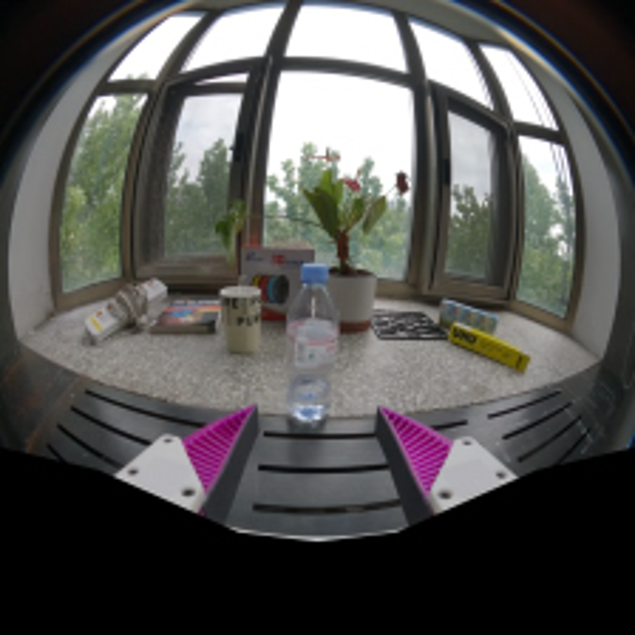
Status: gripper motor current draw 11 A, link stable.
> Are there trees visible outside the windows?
Yes, green trees can be seen outside.
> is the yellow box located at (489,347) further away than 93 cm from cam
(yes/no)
no
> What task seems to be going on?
The gripper seems to be approaching the bottle, perhaps to pick it up.
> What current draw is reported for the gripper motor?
The gripper motor is reported to draw 11 A.
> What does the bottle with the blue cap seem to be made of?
Clear plastic
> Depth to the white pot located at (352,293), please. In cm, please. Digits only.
62.9
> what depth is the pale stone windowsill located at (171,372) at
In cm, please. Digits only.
41.0
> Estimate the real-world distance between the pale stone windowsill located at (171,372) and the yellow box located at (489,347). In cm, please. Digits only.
75.0
